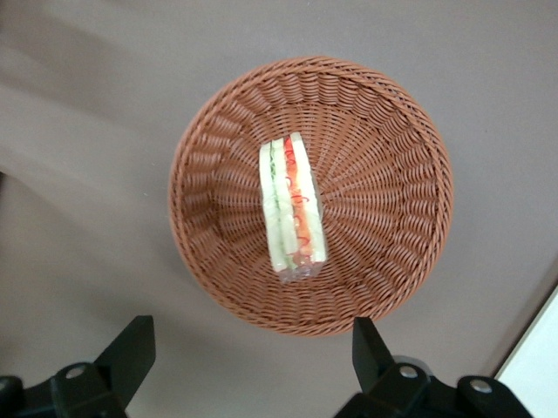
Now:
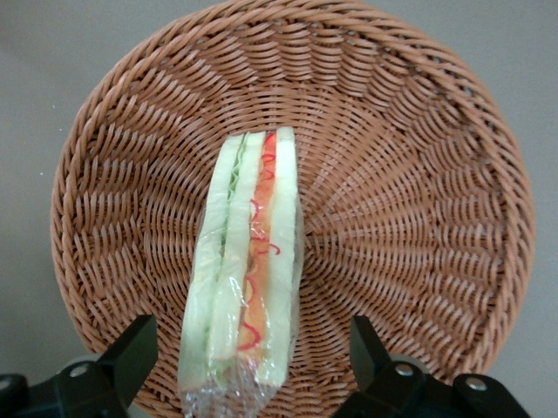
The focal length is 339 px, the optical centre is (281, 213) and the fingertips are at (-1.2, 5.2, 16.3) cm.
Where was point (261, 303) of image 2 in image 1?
[305, 224]
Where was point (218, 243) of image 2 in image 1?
[274, 202]
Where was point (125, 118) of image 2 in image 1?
[201, 148]
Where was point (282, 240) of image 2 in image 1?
[308, 194]
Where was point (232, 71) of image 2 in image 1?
[256, 106]
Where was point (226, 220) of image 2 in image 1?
[275, 191]
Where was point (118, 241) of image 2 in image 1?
[205, 224]
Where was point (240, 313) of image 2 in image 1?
[296, 231]
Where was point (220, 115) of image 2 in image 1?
[252, 133]
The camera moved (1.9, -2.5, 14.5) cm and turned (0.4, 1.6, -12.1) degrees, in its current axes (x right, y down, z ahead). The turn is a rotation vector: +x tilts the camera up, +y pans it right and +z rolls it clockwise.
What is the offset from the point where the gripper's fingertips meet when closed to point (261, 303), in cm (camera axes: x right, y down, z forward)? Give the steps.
Match in image 1: (305, 224)
Lens distortion: small
With the camera's turn undone = (305, 224) rotated by (-0.4, -1.6, 12.1) degrees = (292, 230)
Parallax in y = 230 − 303 = -73 px
Pixels from centre = 230 − 213 = 17 px
Depth = (focal length × move down − pixels from centre × move ahead) ÷ parallax = (339 × (-2.5) − 17 × 14.5) ÷ (-73) = (-847.5 − 246.5) ÷ (-73) = -1094 ÷ (-73) = 15.0 cm
Right of the camera = (x − centre x) × depth ÷ focal length = (261 − 281) × 15.0 ÷ 339 = -0.9 cm
Down from the camera = (y − centre y) × depth ÷ focal length = (303 − 213) × 15.0 ÷ 339 = 4.0 cm
Offset = (right, down, depth) − fingertips = (-0.9, 4.0, 15.0) − (-1.2, 5.2, 16.3) = (0.3, -1.2, -1.3) cm
If I closed now, would that point be between the fingertips? maybe
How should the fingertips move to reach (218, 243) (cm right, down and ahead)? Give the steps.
Match in image 1: (274, 202)
Lens distortion: small
With the camera's turn undone = (274, 202) rotated by (-0.4, -1.6, 12.1) degrees = (267, 202)
Parallax in x = 267 − 218 = 49 px
Pixels from centre = 267 − 281 = -14 px
Depth = (focal length × move right − pixels from centre × move ahead) ÷ parallax = (339 × 1.9 − (-14) × 14.5) ÷ 49 = (644.1 − (-203)) ÷ 49 = 847.1 ÷ 49 = 17.3 cm
Right of the camera = (x − centre x) × depth ÷ focal length = (218 − 281) × 17.3 ÷ 339 = -3.2 cm
Down from the camera = (y − centre y) × depth ÷ focal length = (243 − 213) × 17.3 ÷ 339 = 1.5 cm
Offset = (right, down, depth) − fingertips = (-3.2, 1.5, 17.3) − (-1.2, 5.2, 16.3) = (-2.0, -3.7, 1.0) cm
If I closed now, would that point be between the fingertips? no
